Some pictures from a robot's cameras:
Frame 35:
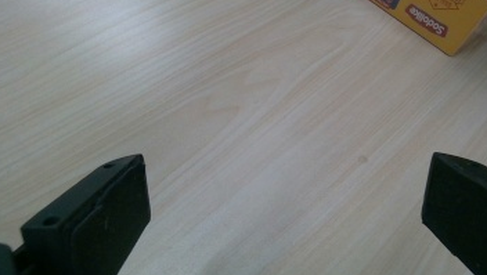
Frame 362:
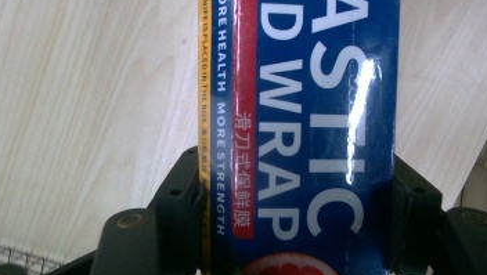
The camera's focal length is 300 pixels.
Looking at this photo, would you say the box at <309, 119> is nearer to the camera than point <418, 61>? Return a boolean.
true
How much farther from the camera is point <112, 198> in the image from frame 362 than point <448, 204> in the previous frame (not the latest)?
14.9 centimetres
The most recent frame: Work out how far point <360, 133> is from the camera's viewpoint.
roughly 7.6 centimetres
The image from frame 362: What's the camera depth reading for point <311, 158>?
roughly 7.5 centimetres
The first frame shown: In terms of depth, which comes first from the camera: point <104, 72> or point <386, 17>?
point <104, 72>
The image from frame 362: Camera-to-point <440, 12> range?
roughly 20.7 centimetres
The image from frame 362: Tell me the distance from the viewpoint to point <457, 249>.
roughly 6.0 centimetres
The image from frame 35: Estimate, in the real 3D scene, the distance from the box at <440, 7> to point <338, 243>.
roughly 21.0 centimetres
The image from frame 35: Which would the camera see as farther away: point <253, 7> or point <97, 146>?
point <253, 7>
